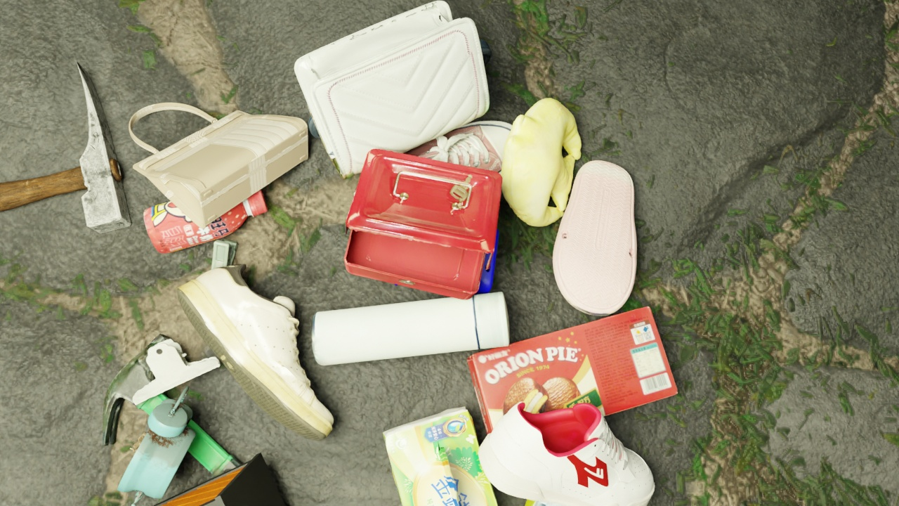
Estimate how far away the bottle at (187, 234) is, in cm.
79.2
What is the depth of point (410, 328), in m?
0.73
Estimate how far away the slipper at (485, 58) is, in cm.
83.8
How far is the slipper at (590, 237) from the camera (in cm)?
84.3
